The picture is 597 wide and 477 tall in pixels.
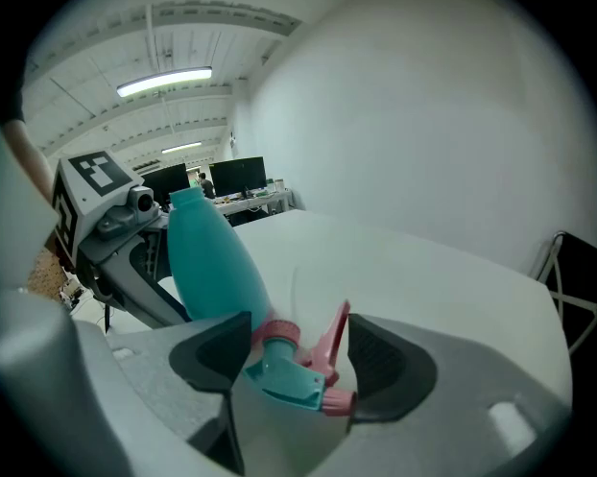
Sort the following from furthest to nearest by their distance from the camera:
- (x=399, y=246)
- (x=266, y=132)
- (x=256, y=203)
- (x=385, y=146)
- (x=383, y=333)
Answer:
1. (x=266, y=132)
2. (x=256, y=203)
3. (x=385, y=146)
4. (x=399, y=246)
5. (x=383, y=333)

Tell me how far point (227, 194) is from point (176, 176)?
57.1cm

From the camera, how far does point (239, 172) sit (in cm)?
143.8

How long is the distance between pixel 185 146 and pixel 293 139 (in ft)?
12.35

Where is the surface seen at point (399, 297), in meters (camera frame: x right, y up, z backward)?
(0.124, -0.071, -0.148)

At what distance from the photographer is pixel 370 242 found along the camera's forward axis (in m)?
0.28

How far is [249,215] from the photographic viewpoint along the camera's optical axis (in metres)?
1.86

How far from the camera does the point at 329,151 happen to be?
114.7 cm

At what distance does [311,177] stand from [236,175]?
80.6 centimetres

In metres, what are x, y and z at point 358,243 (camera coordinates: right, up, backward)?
(0.125, -0.010, -0.287)

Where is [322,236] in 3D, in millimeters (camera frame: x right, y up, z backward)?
(58, 5, -339)

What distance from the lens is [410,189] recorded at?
75.5 cm

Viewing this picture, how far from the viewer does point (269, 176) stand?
2.11 metres

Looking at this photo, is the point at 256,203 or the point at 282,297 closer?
the point at 282,297

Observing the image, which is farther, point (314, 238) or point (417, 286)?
point (314, 238)

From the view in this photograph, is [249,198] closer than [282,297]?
No

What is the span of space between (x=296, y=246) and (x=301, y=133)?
58.31 inches

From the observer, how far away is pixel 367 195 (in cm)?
103.5

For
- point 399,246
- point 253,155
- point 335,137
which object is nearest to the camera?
point 399,246

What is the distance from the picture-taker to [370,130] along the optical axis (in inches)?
31.51

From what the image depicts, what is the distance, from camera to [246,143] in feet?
7.03

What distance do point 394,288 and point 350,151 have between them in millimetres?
1151

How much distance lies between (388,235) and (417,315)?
219 millimetres
